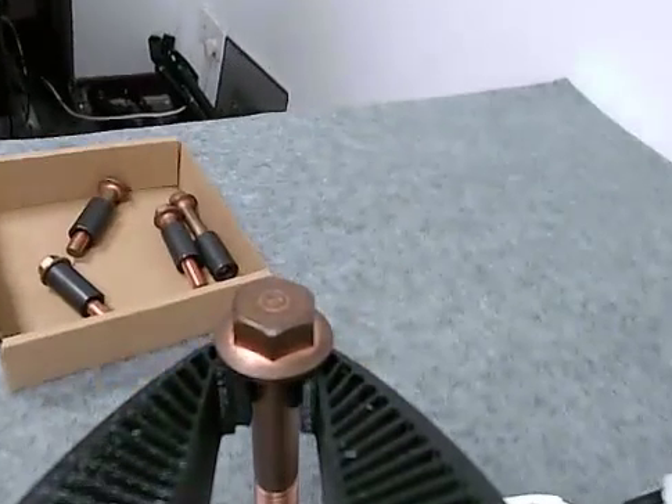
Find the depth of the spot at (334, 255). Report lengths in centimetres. around 47.2 centimeters
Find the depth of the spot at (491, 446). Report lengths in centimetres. around 36.2 centimeters
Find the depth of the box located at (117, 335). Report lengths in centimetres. around 34.2 centimeters
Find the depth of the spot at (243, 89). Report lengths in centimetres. around 140.5 centimeters
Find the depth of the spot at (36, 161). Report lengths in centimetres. around 41.0 centimeters
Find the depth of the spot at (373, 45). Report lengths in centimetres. around 100.1 centimeters
